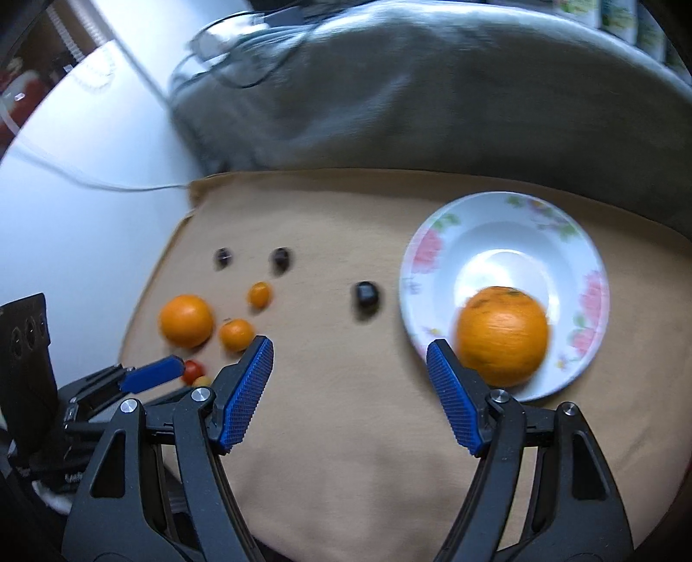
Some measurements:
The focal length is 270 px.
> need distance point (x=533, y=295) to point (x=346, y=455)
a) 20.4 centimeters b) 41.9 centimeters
a) 20.4 centimeters
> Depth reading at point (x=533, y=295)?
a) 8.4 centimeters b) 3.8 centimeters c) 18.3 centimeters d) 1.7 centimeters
c) 18.3 centimeters
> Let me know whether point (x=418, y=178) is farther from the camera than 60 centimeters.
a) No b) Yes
a) No
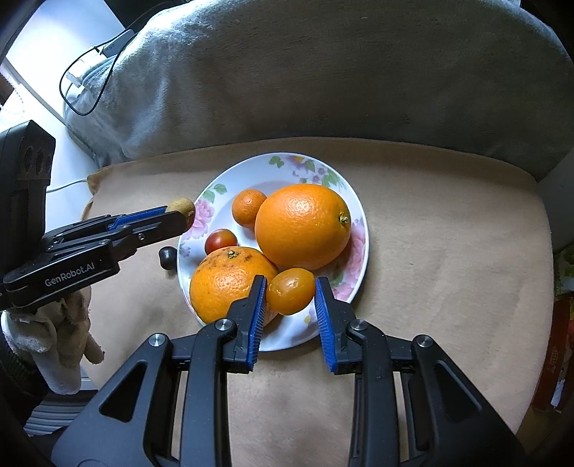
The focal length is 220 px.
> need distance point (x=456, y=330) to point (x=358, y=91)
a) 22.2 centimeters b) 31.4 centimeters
a) 22.2 centimeters
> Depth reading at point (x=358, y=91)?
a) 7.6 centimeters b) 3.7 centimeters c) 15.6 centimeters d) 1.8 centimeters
c) 15.6 centimeters
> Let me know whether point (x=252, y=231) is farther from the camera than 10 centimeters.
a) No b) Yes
b) Yes
